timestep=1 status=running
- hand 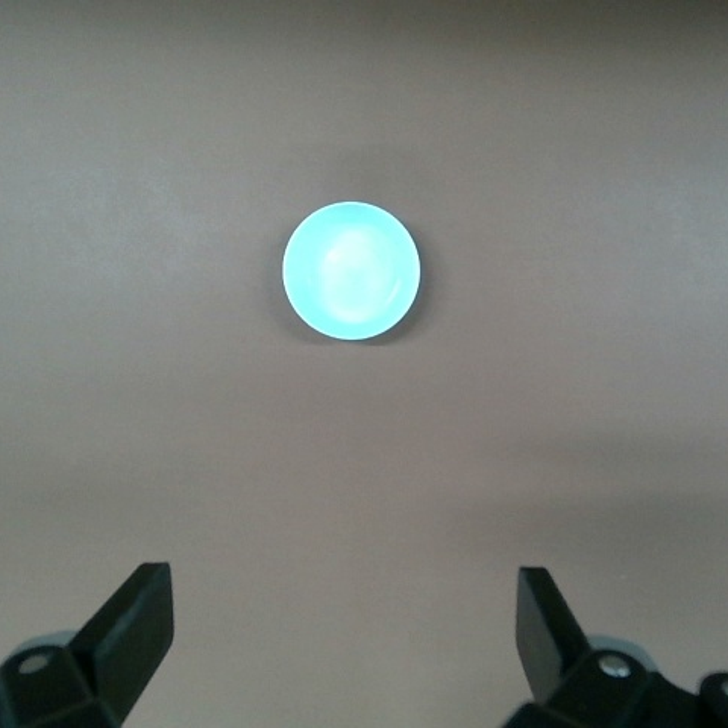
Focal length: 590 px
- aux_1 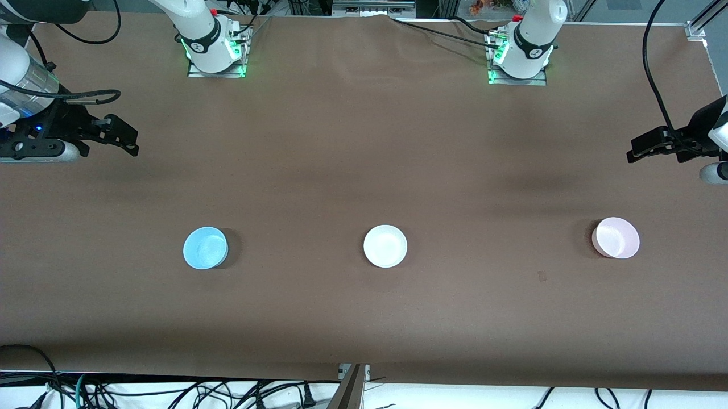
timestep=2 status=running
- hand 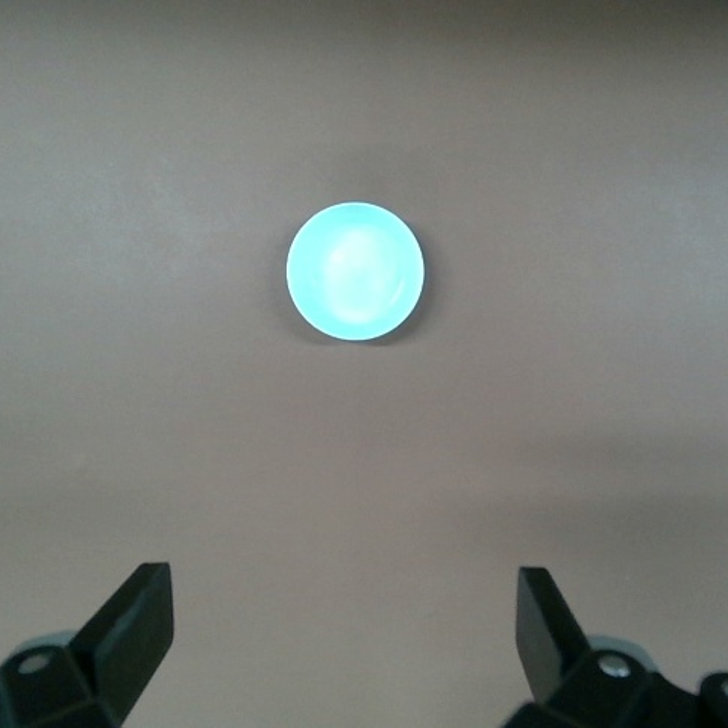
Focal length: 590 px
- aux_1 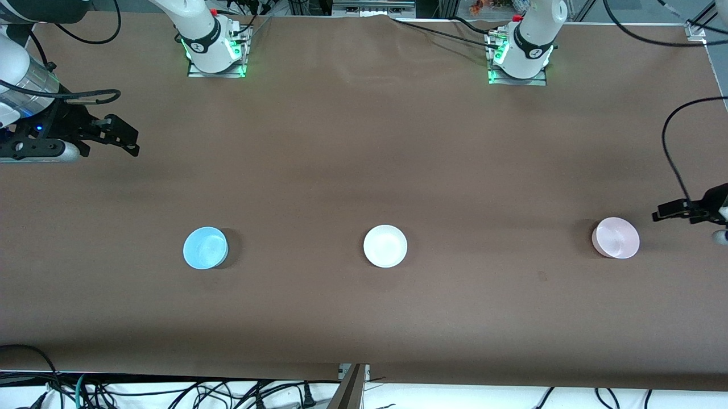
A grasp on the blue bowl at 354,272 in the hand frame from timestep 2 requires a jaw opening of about twelve centimetres.
